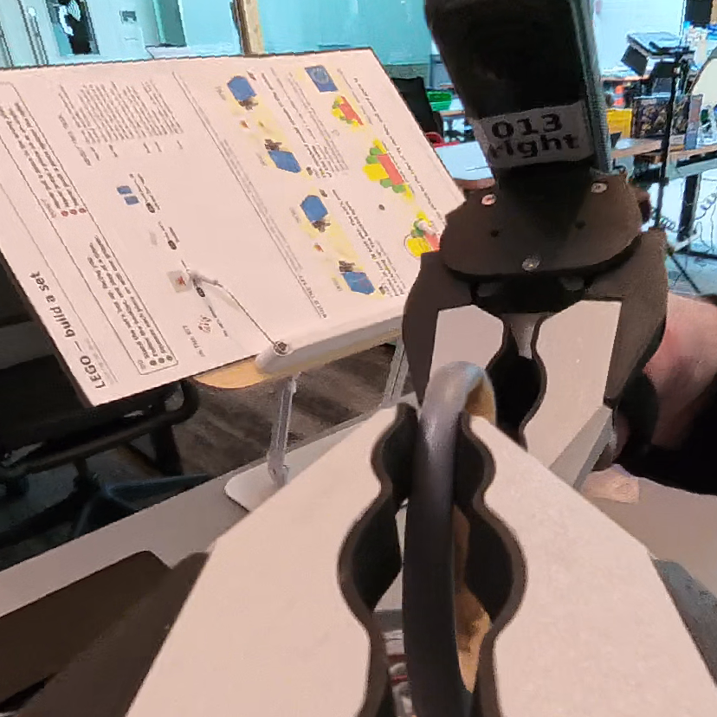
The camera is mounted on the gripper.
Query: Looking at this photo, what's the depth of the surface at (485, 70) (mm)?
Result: Approximately 232 mm.
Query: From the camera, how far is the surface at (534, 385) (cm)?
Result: About 24.5 cm from the camera.
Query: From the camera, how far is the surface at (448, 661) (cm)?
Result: Maybe 11.4 cm.
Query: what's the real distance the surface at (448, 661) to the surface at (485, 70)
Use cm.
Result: roughly 18.4 cm
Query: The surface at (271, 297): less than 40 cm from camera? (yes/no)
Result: No.
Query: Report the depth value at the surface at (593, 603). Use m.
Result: It's roughly 0.079 m from the lens.
